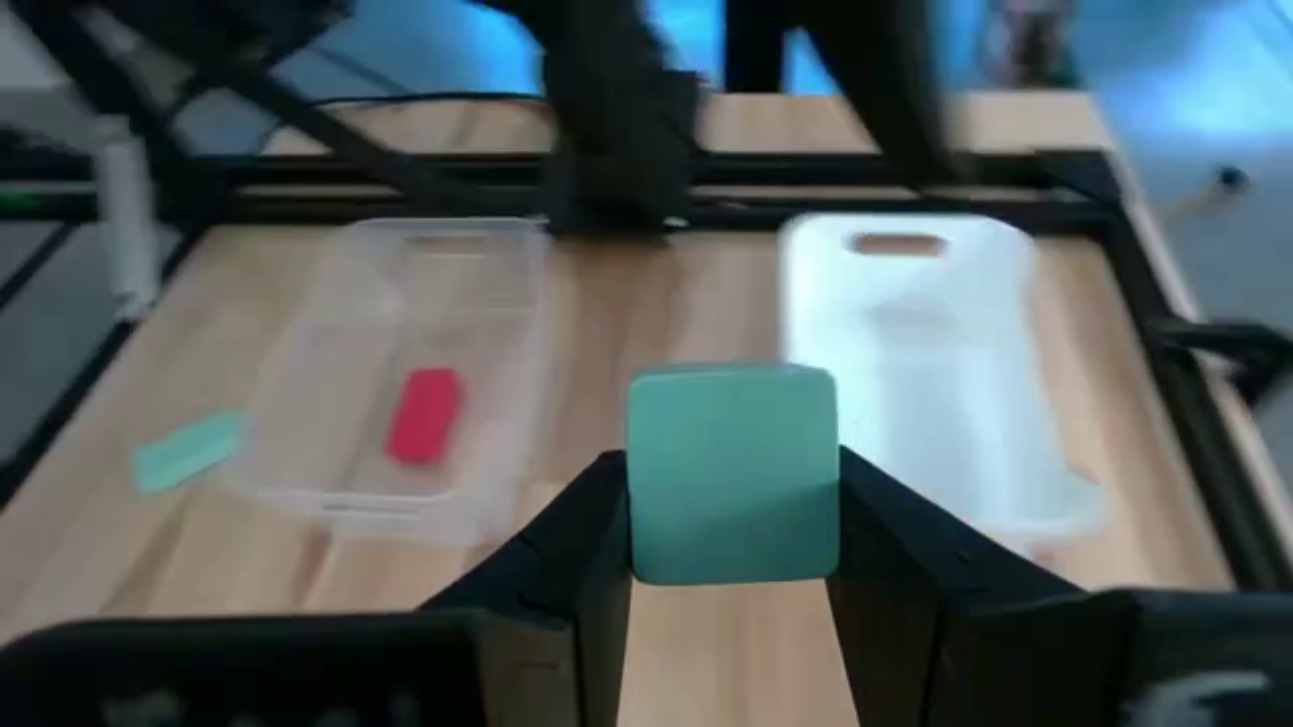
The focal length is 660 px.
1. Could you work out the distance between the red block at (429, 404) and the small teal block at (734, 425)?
I get 36.6 cm.
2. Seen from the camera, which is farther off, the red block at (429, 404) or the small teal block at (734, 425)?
The red block, it's more distant.
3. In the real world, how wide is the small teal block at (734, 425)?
About 3.0 cm.
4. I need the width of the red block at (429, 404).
Around 3.8 cm, I'd say.
